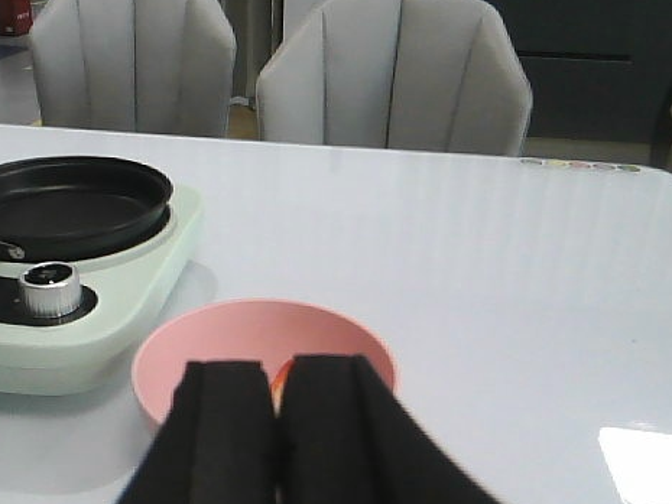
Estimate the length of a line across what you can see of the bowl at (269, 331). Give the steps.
True span ≈ 13.5 cm
Edges: (132, 372), (376, 335)
Span in the image = √((376 - 132)² + (372 - 335)²) = 247 px
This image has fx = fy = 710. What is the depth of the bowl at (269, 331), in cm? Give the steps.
Depth = focal length · true span / span in the image = 710 · 13.5 / 247 = 38.8 cm
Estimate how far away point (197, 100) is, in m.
1.765
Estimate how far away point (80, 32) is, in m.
1.743
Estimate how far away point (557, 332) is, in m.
0.508
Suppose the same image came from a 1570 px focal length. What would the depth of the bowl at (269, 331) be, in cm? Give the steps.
Depth = focal length · true span / span in the image = 1570 · 13.5 / 247 = 85.8 cm
